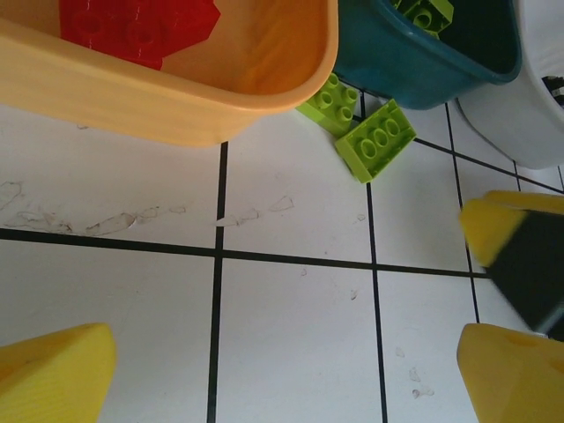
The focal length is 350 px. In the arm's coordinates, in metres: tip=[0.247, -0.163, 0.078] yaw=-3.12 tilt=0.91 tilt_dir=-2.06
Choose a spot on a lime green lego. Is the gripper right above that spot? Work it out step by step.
Lime green lego: at (371, 145)
Going straight down, the gripper lands at: (198, 333)
Offset right in the picture ≈ 0.098 m
Offset up in the picture ≈ 0.111 m
Picture right, in the arm's axes = (cos(yaw), sin(yaw)) = (cos(-3.12), sin(-3.12)) = (-1.000, -0.022)
Picture up, in the arm's axes = (-sin(yaw), cos(yaw)) = (0.022, -1.000)
Move = offset right · picture right + offset up · picture up = 0.098 · (-1.000, -0.022) + 0.111 · (0.022, -1.000) = (-0.096, -0.113) m
New position = tip + move = (0.247, -0.163) + (-0.096, -0.113) = (0.151, -0.276) m
Distance to move = √((-0.096)² + (-0.113)²) = 0.148 m
Lined up (within 0.02 m)? 0.148 ≥ 0.02, so no
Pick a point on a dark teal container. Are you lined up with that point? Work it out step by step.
Dark teal container: at (389, 57)
Going straight down, the gripper lands at: (198, 333)
Offset right in the picture ≈ 0.084 m
Offset up in the picture ≈ 0.149 m
Picture right, in the arm's axes = (cos(yaw), sin(yaw)) = (cos(-3.12), sin(-3.12)) = (-1.000, -0.022)
Picture up, in the arm's axes = (-sin(yaw), cos(yaw)) = (0.022, -1.000)
Move = offset right · picture right + offset up · picture up = 0.084 · (-1.000, -0.022) + 0.149 · (0.022, -1.000) = (-0.081, -0.151) m
New position = tip + move = (0.247, -0.163) + (-0.081, -0.151) = (0.166, -0.314) m
Distance to move = √((-0.081)² + (-0.151)²) = 0.171 m
Lined up (within 0.02 m)? 0.171 ≥ 0.02, so no
